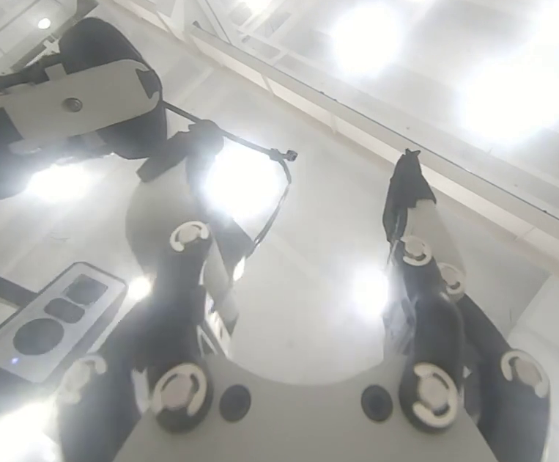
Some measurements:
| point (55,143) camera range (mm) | 137 |
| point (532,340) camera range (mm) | 3795 |
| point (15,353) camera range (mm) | 174 |
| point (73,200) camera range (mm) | 5162 |
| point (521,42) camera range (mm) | 3410 |
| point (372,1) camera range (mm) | 4121 |
